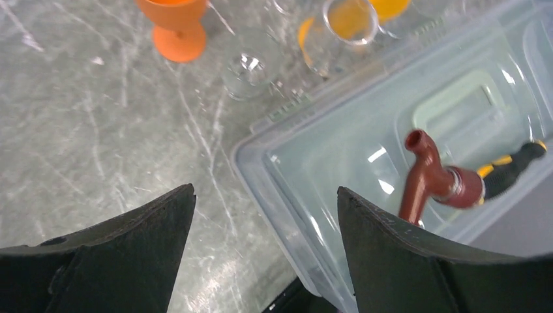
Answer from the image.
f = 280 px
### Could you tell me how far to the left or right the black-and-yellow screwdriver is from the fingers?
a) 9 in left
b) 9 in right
b) 9 in right

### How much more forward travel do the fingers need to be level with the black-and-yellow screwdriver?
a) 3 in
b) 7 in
a) 3 in

